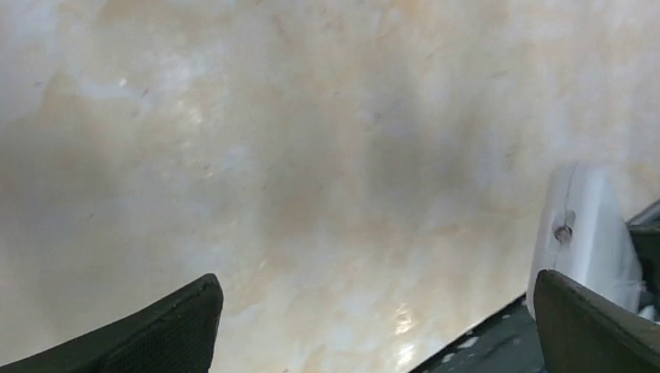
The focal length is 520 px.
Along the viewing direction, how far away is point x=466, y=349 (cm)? ~28.2 cm
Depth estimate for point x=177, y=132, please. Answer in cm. ~17.3 cm
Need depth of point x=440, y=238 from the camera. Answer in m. ~0.258 m
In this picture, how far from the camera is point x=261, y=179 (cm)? ~19.3 cm
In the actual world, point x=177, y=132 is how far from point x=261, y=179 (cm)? ~3.5 cm
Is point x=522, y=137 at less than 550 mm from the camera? Yes
